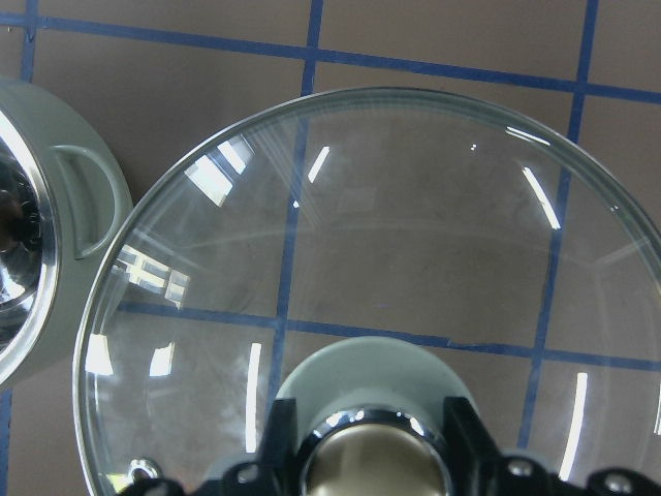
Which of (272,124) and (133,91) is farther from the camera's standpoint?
(133,91)

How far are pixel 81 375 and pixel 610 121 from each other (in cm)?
43.9

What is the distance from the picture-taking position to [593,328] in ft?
1.285

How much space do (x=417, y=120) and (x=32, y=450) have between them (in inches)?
18.25

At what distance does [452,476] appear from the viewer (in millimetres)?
138

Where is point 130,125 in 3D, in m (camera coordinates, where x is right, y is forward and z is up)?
(-0.179, 0.413, 0.103)

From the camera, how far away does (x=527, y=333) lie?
0.436 metres

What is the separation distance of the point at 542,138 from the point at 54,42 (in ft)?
1.338

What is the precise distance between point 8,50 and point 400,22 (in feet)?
1.104

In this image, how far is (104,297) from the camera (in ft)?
0.670

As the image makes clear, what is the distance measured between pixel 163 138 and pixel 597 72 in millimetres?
380

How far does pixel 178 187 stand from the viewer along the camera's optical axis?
0.208 metres

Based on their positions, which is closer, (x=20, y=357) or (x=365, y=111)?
(x=365, y=111)

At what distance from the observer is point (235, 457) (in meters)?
0.244

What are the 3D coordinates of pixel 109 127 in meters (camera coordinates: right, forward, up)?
(-0.197, 0.414, 0.102)

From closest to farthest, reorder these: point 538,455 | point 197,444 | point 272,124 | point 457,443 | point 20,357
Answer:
1. point 457,443
2. point 272,124
3. point 197,444
4. point 20,357
5. point 538,455

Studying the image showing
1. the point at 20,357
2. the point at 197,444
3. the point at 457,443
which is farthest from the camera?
the point at 20,357

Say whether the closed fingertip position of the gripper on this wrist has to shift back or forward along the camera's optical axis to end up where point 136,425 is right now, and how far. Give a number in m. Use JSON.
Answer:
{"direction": "forward", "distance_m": 0.054}

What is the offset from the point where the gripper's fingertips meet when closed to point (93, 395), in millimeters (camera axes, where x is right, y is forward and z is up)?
(-115, 44, -4)

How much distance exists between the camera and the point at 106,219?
0.316 meters

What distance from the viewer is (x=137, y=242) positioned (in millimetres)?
208

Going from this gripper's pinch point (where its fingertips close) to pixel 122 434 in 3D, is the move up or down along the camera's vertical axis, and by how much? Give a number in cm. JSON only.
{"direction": "down", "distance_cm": 2.3}

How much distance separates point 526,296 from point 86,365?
0.352 meters

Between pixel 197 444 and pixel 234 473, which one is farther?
pixel 197 444

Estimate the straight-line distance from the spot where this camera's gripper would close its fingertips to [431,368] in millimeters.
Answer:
28

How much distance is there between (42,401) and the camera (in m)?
0.437

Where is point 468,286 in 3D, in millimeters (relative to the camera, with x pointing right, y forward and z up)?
(115, 418, -37)
